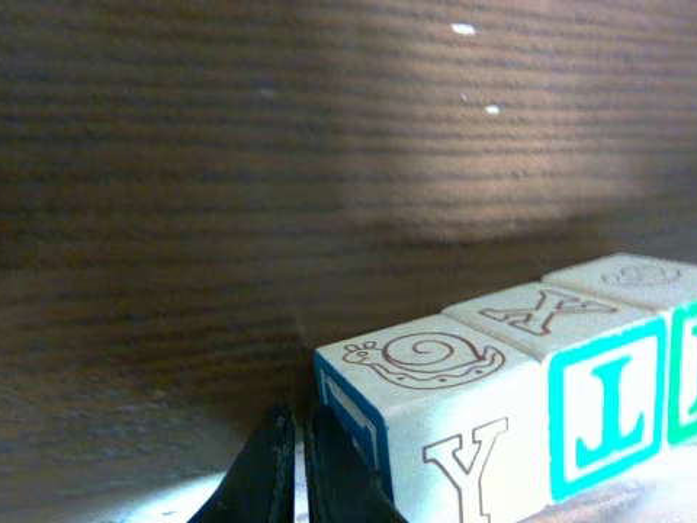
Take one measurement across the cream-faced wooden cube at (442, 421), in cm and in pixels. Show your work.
True span ≈ 3.3 cm
Edge pixels: (346, 429), (543, 413)
Span in the image = sqrt((543 - 346)^2 + (429 - 413)^2) = 198 px
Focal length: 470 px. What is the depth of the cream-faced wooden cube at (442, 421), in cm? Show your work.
Distance from the camera = focal length * true span / span in the image = 470 * 3.3 / 198 = 7.8 cm
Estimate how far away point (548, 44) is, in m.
0.10
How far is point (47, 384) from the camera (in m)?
0.08
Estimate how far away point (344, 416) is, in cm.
8.4
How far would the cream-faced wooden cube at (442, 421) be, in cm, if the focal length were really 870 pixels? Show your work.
Distance from the camera = focal length * true span / span in the image = 870 * 3.3 / 198 = 14.5 cm
